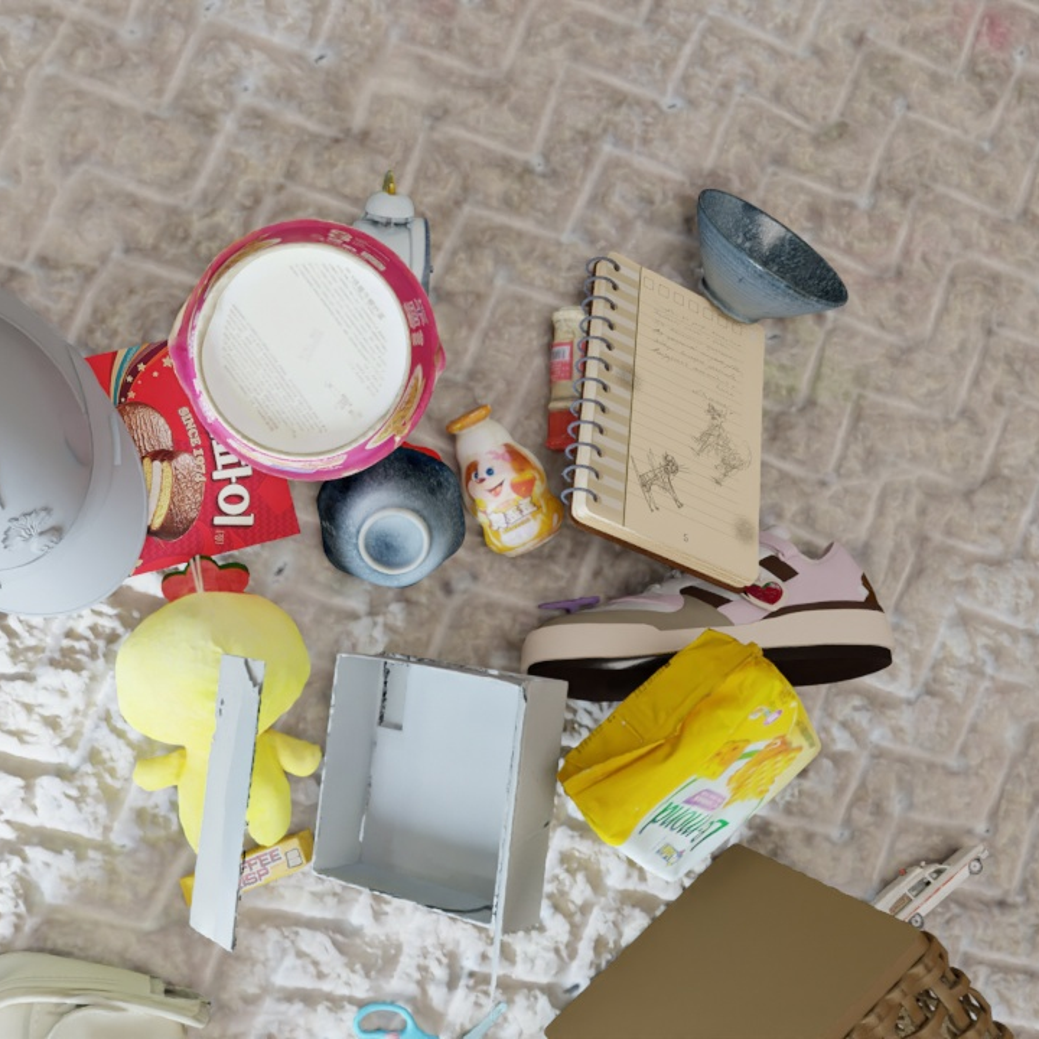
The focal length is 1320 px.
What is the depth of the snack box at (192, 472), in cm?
92.8
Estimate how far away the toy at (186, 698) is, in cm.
91.0
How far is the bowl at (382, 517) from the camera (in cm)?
93.3
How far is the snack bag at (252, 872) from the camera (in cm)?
94.6
